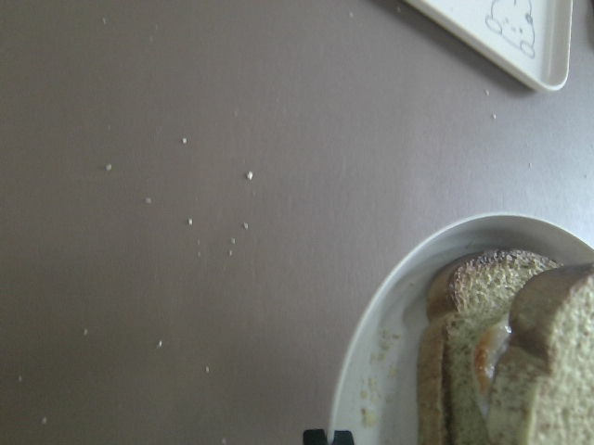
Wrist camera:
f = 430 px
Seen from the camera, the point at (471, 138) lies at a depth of 12.9 in.
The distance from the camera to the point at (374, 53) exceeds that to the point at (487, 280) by 5.1 in.
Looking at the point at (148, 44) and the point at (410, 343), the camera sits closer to the point at (410, 343).
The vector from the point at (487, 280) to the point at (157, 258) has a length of 6.1 in.
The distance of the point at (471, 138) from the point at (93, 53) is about 10.3 in.
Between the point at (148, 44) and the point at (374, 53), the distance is 6.0 in.
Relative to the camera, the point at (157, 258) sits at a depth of 8.6 in.
